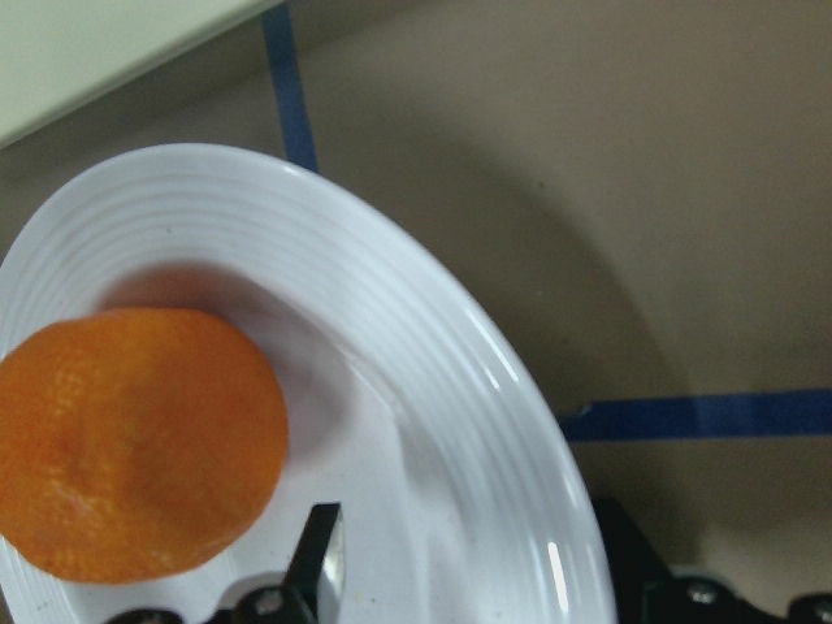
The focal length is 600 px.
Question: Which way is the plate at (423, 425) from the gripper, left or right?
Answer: left

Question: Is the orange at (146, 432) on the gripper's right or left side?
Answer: left

